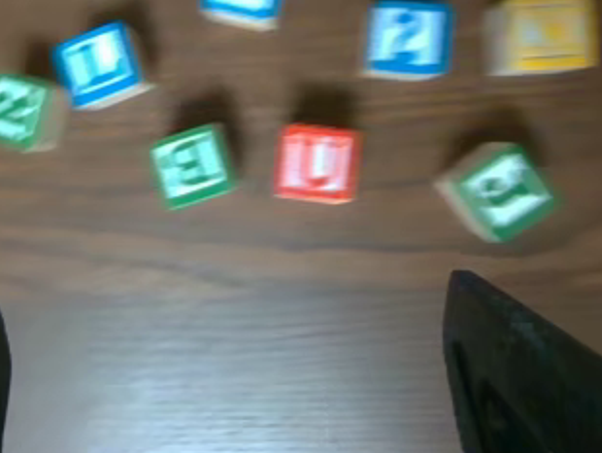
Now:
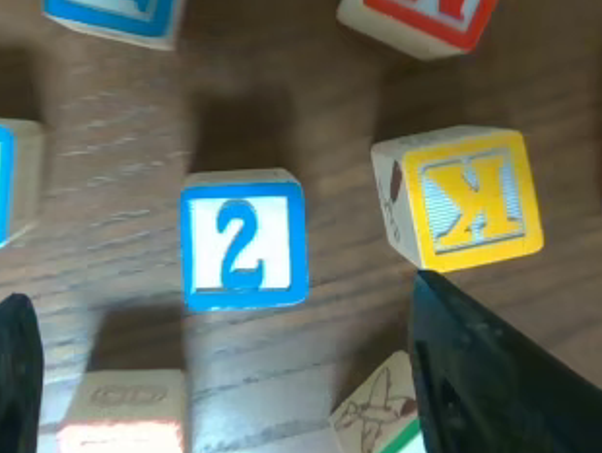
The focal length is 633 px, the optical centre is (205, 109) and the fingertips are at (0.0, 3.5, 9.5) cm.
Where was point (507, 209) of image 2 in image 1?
[575, 38]
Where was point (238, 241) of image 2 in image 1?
[406, 33]
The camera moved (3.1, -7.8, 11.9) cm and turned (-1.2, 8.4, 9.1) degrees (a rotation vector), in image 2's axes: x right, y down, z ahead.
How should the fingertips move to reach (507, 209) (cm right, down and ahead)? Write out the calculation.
In image 1: (575, 38)
Lens distortion: small
Corrected for the turn = (575, 38) rotated by (1.2, -8.4, -9.1) degrees = (445, -17)
Disparity in y = -17 − 209 = -226 px
Pixels from centre = -17 − 109 = -126 px
Depth = (focal length × move down − pixels from centre × move ahead) ÷ disparity = (633 × (-7.8) − (-126) × 11.9) ÷ (-226) = (-4937.4 − (-1499.4)) ÷ (-226) = -3438 ÷ (-226) = 15.2 cm
Right of the camera = (x − centre x) × depth ÷ focal length = (507 − 205) × 15.2 ÷ 633 = 7.3 cm
Down from the camera = (y − centre y) × depth ÷ focal length = (209 − 109) × 15.2 ÷ 633 = 2.4 cm
Offset = (right, down, depth) − fingertips = (7.3, 2.4, 15.2) − (0.0, 3.5, 9.5) = (7.3, -1.1, 5.7) cm
Between the fingers? no
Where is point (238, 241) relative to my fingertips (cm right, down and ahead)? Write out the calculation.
In image 1: (406, 33)
Lens distortion: small
Corrected for the turn = (406, 33) rotated by (1.2, -8.4, -9.1) degrees = (294, 0)
Disparity in y = 0 − 241 = -241 px
Pixels from centre = 0 − 109 = -109 px
Depth = (focal length × move down − pixels from centre × move ahead) ÷ disparity = (633 × (-7.8) − (-109) × 11.9) ÷ (-241) = (-4937.4 − (-1297.1)) ÷ (-241) = -3640.3 ÷ (-241) = 15.1 cm
Right of the camera = (x − centre x) × depth ÷ focal length = (238 − 205) × 15.1 ÷ 633 = 0.8 cm
Down from the camera = (y − centre y) × depth ÷ focal length = (241 − 109) × 15.1 ÷ 633 = 3.1 cm
Offset = (right, down, depth) − fingertips = (0.8, 3.1, 15.1) − (0.0, 3.5, 9.5) = (0.8, -0.4, 5.6) cm
Between the fingers? no
